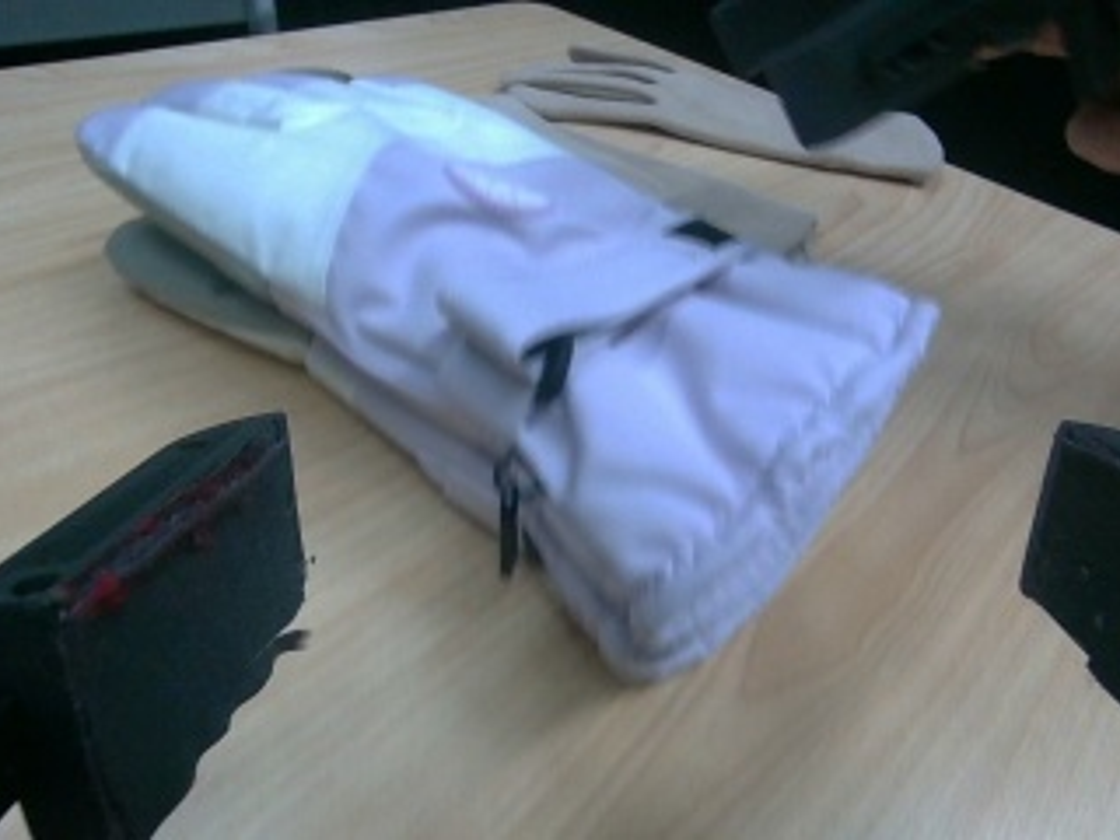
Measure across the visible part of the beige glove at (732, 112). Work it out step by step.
Physical size ≈ 24.6 cm
Opposite edges: (514, 72), (940, 151)
Size in pixels = sqrt((940 - 514)^2 + (151 - 72)^2) = 433 px
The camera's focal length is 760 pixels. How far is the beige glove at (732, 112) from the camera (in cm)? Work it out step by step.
Distance = focal length * physical size / size in pixels = 760 * 24.6 / 433 = 43.2 cm
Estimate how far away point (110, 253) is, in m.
0.262
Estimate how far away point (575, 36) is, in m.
0.551
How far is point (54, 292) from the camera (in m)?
0.260
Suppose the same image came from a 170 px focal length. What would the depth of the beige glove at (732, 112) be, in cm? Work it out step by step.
Distance = focal length * physical size / size in pixels = 170 * 24.6 / 433 = 9.7 cm
